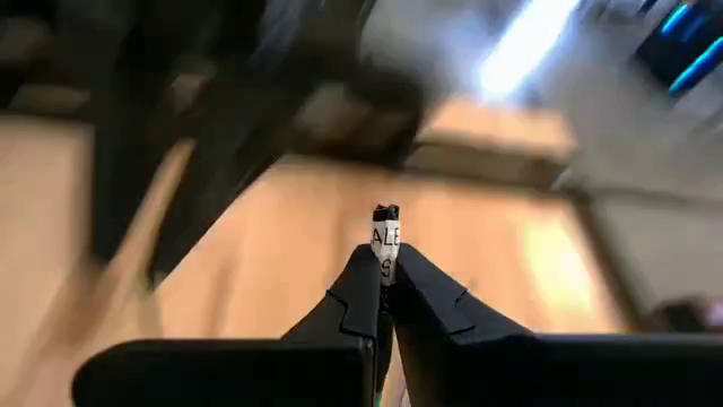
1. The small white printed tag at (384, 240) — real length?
A ruler laid along the small white printed tag at (384, 240) would read about 2.0 centimeters.
